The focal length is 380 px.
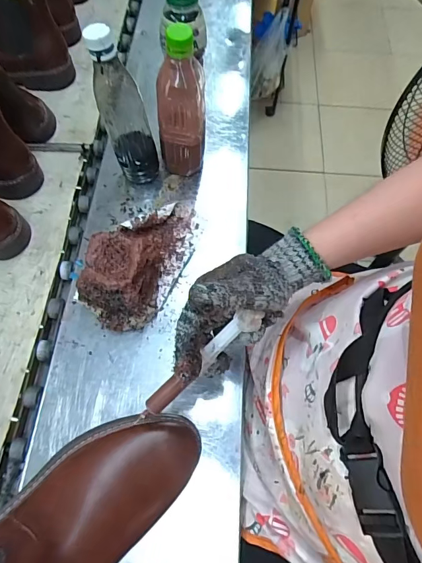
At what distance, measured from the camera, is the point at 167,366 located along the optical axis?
455 mm

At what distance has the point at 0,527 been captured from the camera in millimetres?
316

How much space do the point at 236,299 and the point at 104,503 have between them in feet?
0.673

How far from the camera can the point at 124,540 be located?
323mm

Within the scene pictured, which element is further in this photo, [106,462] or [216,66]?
[216,66]

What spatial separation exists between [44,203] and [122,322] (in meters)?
0.258

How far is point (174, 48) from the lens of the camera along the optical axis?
0.404 m

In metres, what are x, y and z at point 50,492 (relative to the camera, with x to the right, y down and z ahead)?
(-0.136, 0.179, 0.329)

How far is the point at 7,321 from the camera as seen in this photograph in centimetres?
50.2

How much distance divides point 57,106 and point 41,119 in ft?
0.234

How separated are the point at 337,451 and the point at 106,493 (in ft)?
0.644

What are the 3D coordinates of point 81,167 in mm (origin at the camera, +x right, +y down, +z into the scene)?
(-212, -187, 613)

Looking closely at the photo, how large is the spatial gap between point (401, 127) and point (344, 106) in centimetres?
131.7

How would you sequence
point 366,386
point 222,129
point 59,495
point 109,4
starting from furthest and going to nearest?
1. point 109,4
2. point 222,129
3. point 59,495
4. point 366,386

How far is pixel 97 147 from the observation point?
0.630m

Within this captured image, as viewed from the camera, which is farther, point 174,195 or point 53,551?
point 174,195

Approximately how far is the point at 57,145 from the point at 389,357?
600 mm

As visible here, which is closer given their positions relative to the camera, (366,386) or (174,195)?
(366,386)

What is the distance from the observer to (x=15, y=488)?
44.1cm

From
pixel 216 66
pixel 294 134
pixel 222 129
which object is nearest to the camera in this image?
pixel 222 129

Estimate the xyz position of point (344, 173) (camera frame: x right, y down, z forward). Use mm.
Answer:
(538, -436, 1502)

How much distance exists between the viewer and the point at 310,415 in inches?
12.68

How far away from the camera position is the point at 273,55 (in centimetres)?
131.4
